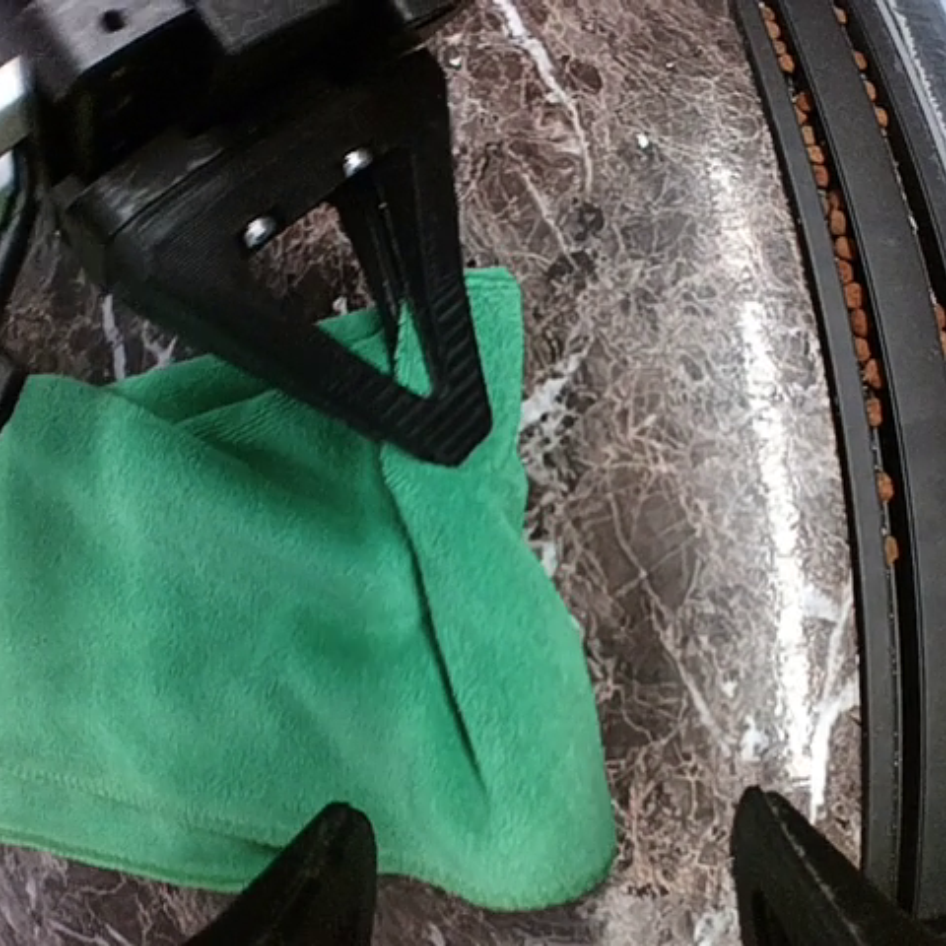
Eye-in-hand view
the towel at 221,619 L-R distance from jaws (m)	left by 0.084
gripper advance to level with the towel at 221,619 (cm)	6.6
